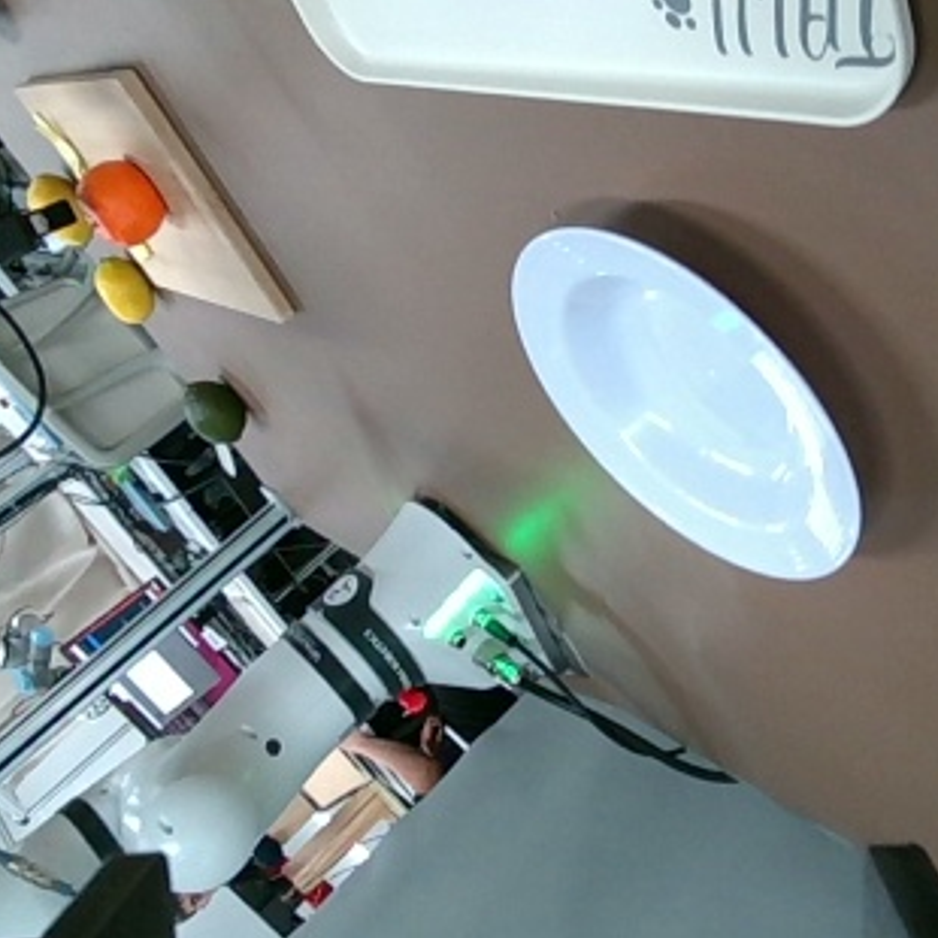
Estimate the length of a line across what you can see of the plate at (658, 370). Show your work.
True span: about 21.6 cm
Edge pixels: (528, 245), (845, 562)
Span in the image = sqrt((845 - 528)^2 + (562 - 245)^2) = 448 px
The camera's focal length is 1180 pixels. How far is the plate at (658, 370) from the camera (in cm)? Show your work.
Distance = focal length * true span / span in the image = 1180 * 21.6 / 448 = 56.9 cm
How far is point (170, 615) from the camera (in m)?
1.68
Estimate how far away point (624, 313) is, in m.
0.59
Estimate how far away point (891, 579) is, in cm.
61.3
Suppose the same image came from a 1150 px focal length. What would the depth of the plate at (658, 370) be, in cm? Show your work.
Distance = focal length * true span / span in the image = 1150 * 21.6 / 448 = 55.4 cm
